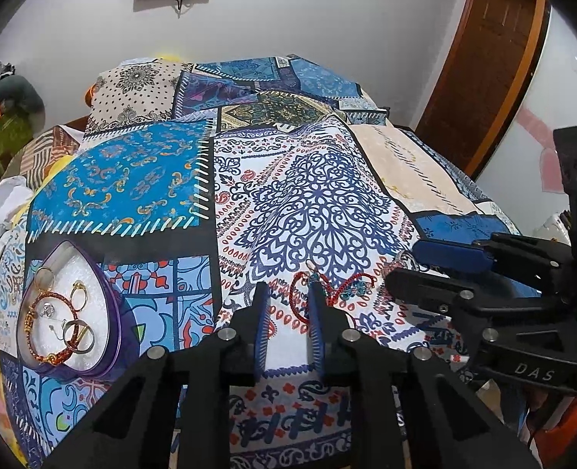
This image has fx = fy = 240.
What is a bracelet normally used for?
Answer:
It is worn around the wrist as decoration.
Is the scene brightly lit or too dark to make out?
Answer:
The scene is well lit and easy to make out.
Distance from camera: which is greater, the spot at pixel x=410, y=283 or the spot at pixel x=388, y=163?
Answer:
the spot at pixel x=388, y=163
How far does the camera sit from the spot at pixel x=177, y=139? A rough figure will do.
Answer:
10 inches
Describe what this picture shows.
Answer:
A black robotic gripper reaches over a colourful patterned cloth with red and other small jewellery-like pieces on it, next to a purple-rimmed container holding beads and rings.
The patterned bedspread located at x=320, y=199 or the spot at pixel x=294, y=368, which one's closer?
Answer:
the spot at pixel x=294, y=368
For this image, determine the depth of the spot at pixel x=357, y=309. A rough figure will do.
Answer:
5 inches
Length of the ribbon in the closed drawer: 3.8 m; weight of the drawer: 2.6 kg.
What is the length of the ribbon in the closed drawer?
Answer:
The ribbon is 3.8 m long.
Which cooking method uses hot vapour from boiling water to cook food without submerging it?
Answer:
Steaming
